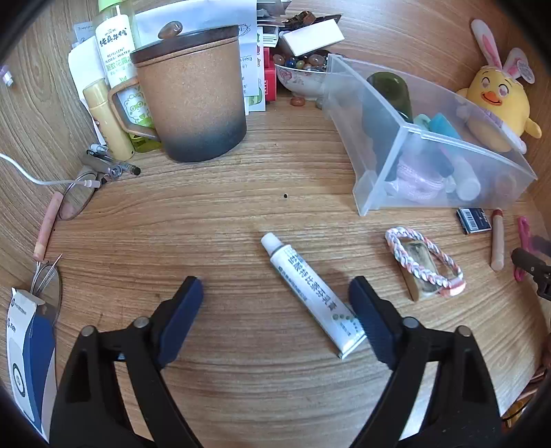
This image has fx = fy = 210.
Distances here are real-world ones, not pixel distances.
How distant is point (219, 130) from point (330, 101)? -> Somewhere around 12.9 cm.
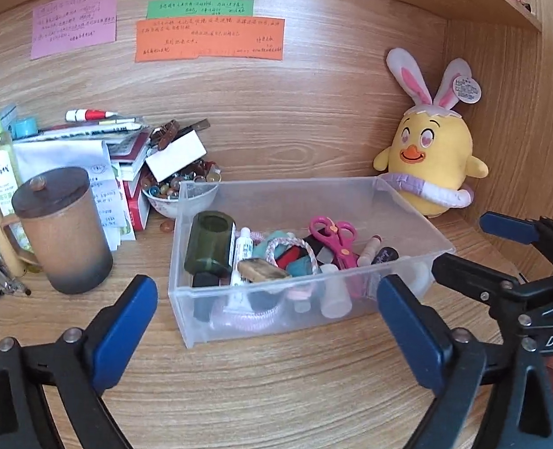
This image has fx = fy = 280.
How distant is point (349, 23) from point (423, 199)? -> Somewhere around 29.0 cm.
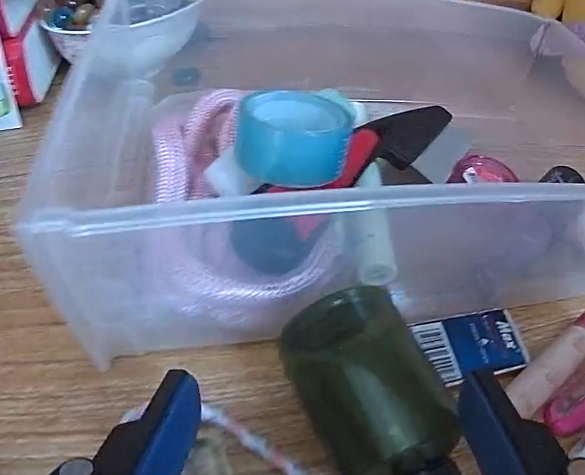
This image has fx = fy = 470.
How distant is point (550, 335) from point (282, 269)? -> Somewhere around 12.5 cm.
